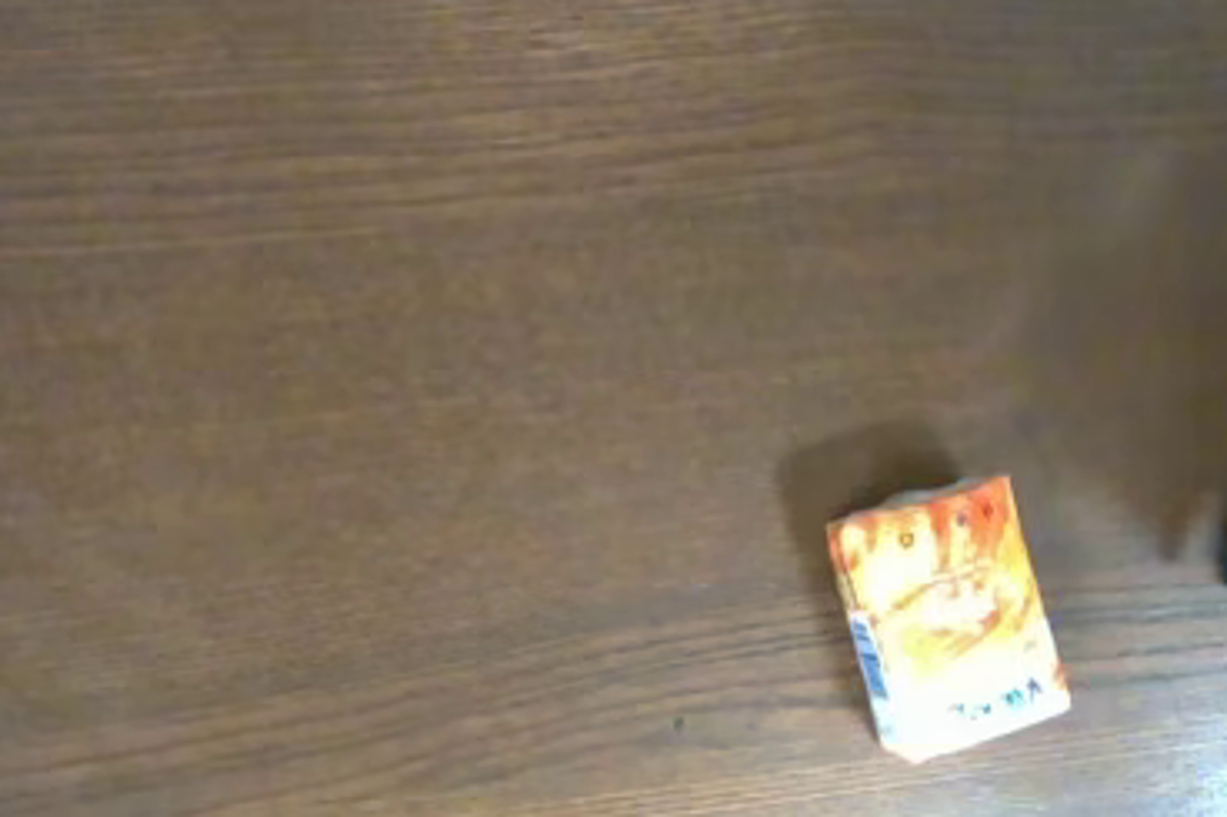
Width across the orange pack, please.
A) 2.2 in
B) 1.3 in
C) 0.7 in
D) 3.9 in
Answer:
A
